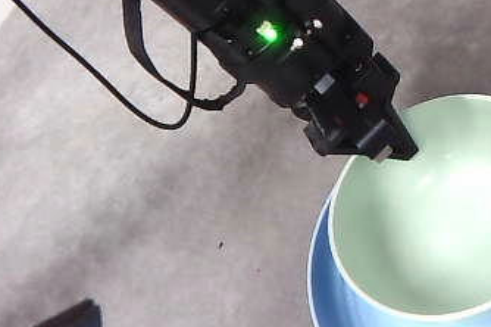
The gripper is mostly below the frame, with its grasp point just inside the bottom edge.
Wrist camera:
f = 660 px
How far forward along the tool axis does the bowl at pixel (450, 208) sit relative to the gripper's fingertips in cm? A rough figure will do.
27 centimetres
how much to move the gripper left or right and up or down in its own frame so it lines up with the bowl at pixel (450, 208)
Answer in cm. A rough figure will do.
Right 7 centimetres; down 11 centimetres
